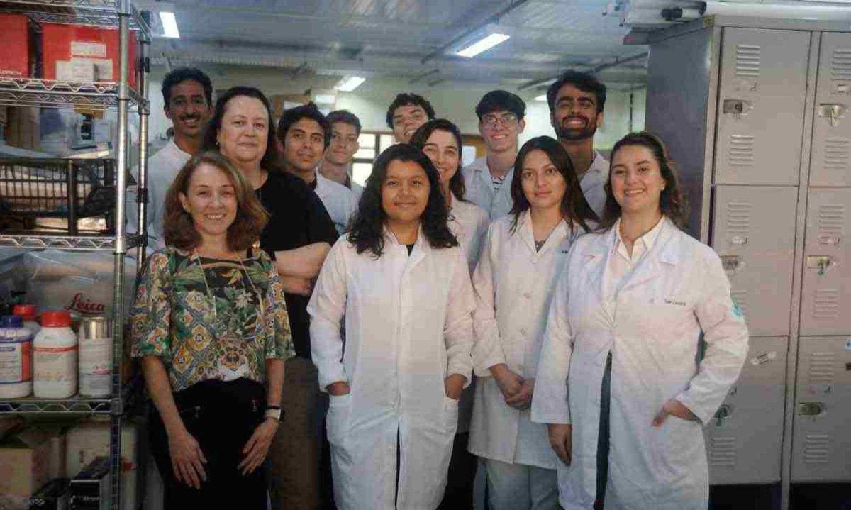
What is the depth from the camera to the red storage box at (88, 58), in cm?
209.2
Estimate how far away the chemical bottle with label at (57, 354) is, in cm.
204.3
